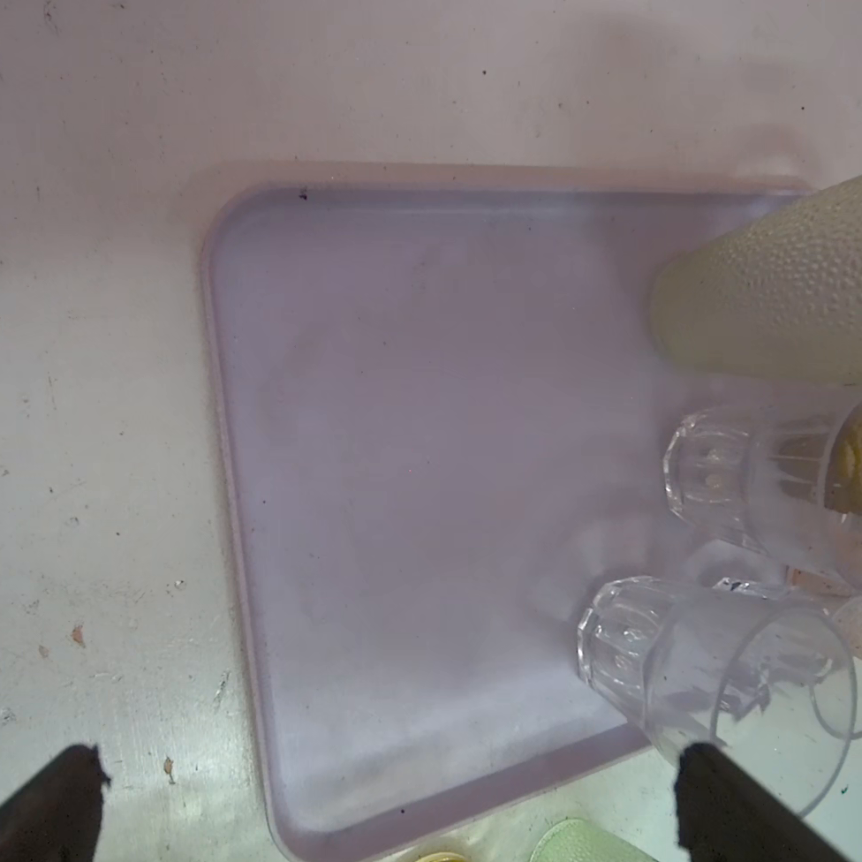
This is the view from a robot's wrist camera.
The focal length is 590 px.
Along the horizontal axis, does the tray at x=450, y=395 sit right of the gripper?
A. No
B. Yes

B

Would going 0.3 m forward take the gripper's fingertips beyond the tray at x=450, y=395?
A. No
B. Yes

B

